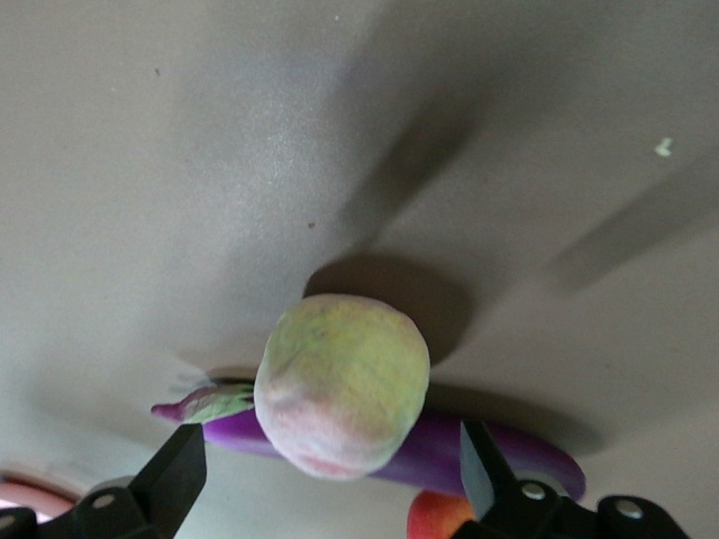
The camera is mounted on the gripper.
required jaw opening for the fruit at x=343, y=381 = 0.070 meters
